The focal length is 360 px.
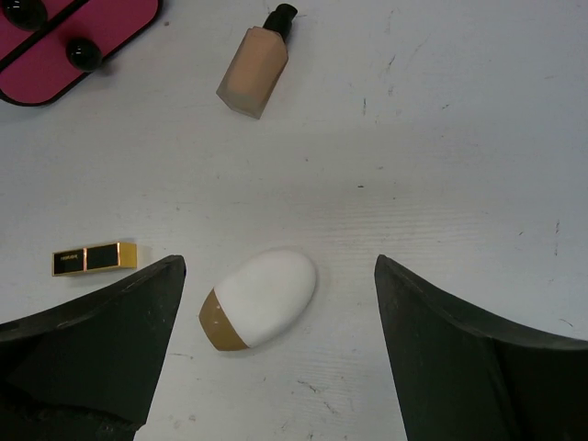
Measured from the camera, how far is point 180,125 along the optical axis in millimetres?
343

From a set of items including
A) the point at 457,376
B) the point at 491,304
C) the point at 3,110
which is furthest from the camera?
the point at 3,110

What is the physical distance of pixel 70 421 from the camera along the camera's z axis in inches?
3.00

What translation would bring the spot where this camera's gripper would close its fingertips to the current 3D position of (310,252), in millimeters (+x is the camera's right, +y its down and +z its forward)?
(20, 5, 142)

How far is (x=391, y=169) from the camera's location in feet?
0.938

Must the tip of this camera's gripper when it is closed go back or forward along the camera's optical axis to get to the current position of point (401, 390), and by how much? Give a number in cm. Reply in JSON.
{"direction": "back", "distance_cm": 3.4}

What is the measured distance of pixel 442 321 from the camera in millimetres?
85

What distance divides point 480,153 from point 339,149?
107 mm

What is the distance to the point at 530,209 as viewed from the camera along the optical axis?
10.08 inches

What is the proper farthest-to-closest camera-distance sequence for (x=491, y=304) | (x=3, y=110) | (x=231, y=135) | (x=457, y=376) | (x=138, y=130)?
(x=3, y=110) > (x=138, y=130) > (x=231, y=135) > (x=491, y=304) > (x=457, y=376)

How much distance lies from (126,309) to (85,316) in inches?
0.63

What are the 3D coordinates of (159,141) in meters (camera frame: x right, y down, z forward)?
(-0.130, -0.082, 0.346)

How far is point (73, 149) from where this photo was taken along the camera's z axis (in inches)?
14.65

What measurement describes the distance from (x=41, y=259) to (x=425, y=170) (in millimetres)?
375

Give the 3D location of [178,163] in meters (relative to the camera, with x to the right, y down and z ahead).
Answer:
(-0.108, -0.058, 0.337)

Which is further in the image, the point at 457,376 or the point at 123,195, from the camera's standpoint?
the point at 123,195

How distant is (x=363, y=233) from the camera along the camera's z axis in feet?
0.930

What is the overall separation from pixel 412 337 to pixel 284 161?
227 millimetres

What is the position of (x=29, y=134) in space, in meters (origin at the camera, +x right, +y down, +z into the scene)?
(-0.291, -0.100, 0.391)

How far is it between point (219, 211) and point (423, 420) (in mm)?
251

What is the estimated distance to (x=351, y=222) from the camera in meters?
0.287

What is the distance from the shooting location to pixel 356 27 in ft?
1.026

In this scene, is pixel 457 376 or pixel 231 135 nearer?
pixel 457 376

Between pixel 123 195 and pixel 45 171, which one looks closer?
pixel 123 195

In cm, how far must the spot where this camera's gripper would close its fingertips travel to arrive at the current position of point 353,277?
14.3

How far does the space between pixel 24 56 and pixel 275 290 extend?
316 millimetres

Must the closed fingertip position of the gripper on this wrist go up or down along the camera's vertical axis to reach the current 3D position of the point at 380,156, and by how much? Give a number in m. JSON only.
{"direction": "up", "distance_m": 0.072}
